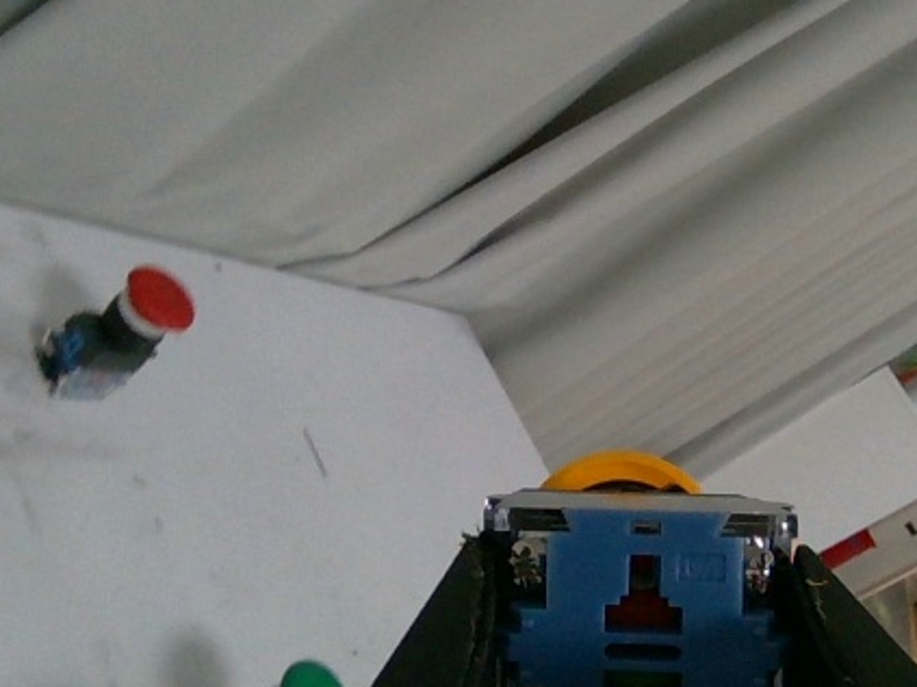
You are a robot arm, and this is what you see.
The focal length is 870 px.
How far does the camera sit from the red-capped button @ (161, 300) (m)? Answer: around 0.423 m
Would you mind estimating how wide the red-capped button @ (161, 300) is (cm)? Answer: around 3.0 cm
